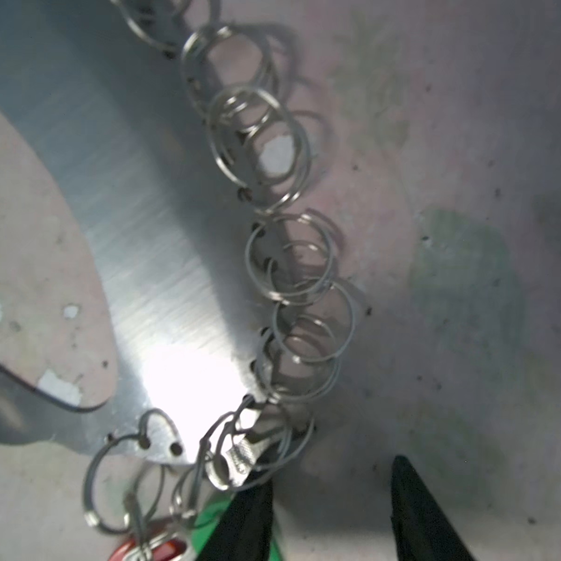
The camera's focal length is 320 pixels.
1. For alignment with the red-tagged key, would you move the gripper left or right?
left
2. How far vertically does the red-tagged key sit from the gripper's forward line, in the gripper's own frame (centimeters)?
down by 2.4
3. Compute the depth of the red-tagged key in camera coordinates. Use centimeters. Just the number.
10.0
